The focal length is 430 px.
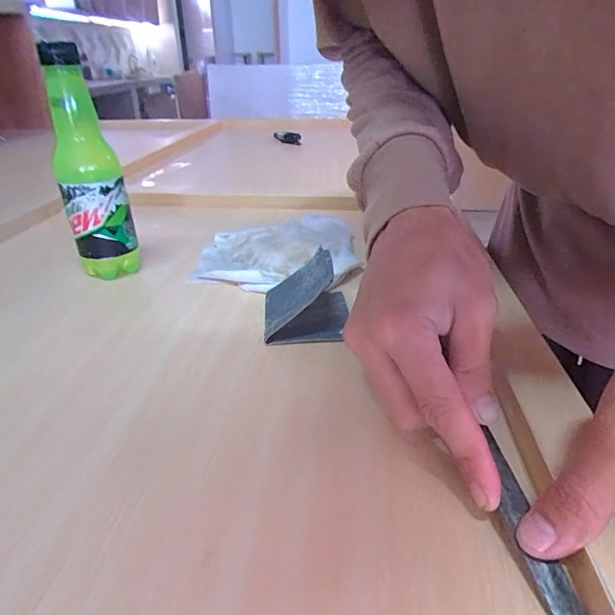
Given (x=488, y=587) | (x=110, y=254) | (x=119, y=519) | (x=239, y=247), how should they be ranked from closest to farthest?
(x=488, y=587), (x=119, y=519), (x=110, y=254), (x=239, y=247)

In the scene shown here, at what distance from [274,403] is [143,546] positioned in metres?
0.11

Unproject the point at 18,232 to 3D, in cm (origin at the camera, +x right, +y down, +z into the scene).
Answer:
(-38.0, -9.8, 56.5)

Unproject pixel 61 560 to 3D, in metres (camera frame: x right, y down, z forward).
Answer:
(-0.108, 0.111, 0.189)

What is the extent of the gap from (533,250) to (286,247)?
0.762 feet

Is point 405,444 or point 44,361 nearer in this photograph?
point 405,444

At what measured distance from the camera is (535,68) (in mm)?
221

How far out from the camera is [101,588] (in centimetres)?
17.9

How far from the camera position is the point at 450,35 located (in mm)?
256

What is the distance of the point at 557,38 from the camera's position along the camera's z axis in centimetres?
20.1

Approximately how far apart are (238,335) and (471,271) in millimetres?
184

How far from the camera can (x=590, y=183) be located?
23.6cm

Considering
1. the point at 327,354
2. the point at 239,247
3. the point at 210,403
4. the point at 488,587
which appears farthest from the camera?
the point at 239,247

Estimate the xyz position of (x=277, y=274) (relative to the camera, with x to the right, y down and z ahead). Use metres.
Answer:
(-0.029, -0.032, 0.418)

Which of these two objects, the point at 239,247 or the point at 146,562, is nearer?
the point at 146,562

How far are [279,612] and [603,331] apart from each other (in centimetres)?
31.8

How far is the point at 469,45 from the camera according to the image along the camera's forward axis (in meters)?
0.25

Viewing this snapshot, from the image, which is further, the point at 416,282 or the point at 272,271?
the point at 272,271

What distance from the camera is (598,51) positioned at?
0.622 feet

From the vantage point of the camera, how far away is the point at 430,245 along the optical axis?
0.752 feet

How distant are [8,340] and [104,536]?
216 mm

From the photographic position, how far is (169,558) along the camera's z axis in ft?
0.62
